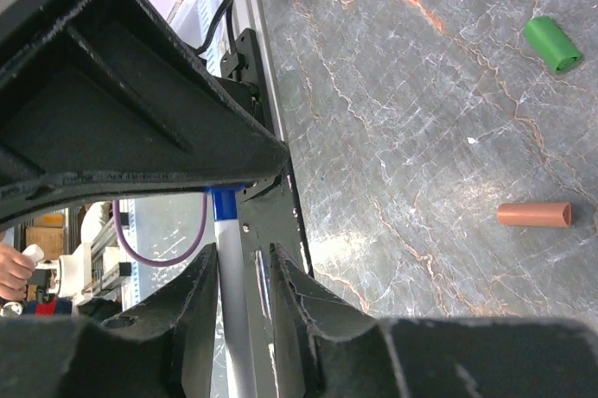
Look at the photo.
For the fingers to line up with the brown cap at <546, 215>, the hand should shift 154 millimeters right.
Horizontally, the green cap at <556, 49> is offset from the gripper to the right.
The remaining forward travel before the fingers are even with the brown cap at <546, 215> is 35 millimeters.
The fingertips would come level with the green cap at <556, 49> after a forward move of 102 millimeters.
